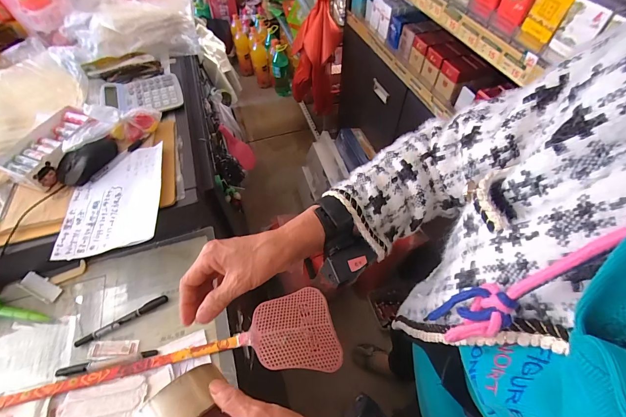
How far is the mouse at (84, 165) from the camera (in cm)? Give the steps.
Edges: (60, 183), (112, 137)
True size parallel to the image plane ≈ 12.1 cm
Apparent size = sqrt((112 - 60)^2 + (183 - 137)^2) = 69 px
Focal length ≈ 300 px
Depth = focal length * true size / apparent size = 300 * 12.1 / 69 = 52.6 cm
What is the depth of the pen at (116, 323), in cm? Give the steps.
Edges: (75, 347), (168, 297)
True size parallel to the image plane ≈ 16.1 cm
Apparent size = sqrt((168 - 75)^2 + (347 - 297)^2) = 106 px
Depth = focal length * true size / apparent size = 300 * 16.1 / 106 = 45.6 cm
